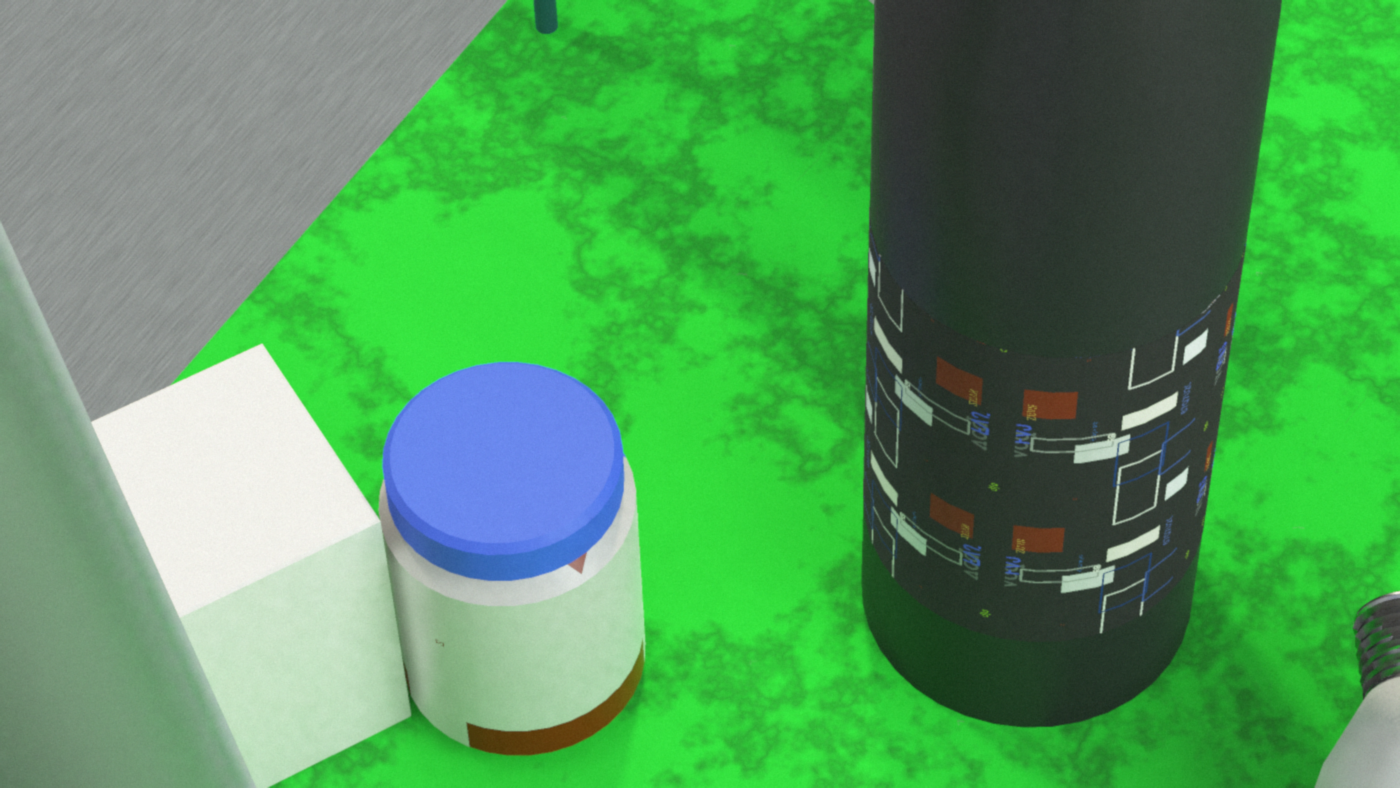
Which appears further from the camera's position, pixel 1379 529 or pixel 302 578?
pixel 1379 529

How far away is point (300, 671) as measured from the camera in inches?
35.62

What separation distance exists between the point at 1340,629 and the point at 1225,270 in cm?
17.0

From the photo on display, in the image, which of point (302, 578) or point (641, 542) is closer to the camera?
point (302, 578)

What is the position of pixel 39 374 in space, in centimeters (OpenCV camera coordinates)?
(-9.2, -0.3, 50.2)

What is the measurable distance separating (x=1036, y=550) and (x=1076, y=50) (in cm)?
16.8

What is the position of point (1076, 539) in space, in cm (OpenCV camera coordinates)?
(9.1, 3.5, 87.5)

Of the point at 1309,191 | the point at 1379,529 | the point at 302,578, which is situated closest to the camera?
the point at 302,578

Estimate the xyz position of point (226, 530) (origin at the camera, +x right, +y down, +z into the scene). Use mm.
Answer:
(-114, 33, 876)

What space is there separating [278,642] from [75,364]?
1.105 meters

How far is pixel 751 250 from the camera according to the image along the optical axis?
104.2 cm

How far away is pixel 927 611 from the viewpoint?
0.918 meters

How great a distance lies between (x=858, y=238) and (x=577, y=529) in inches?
8.06

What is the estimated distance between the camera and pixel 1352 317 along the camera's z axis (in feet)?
3.352

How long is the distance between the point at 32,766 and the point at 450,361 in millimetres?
489

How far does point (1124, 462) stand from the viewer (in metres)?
0.854

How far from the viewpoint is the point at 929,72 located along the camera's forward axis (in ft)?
2.516

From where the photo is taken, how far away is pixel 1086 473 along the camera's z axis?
854 millimetres

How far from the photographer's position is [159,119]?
6.809 feet

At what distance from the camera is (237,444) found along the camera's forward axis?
892 mm

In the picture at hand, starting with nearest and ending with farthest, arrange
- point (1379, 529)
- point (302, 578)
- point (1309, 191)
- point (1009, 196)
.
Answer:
point (1009, 196)
point (302, 578)
point (1379, 529)
point (1309, 191)

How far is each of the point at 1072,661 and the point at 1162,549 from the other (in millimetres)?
42
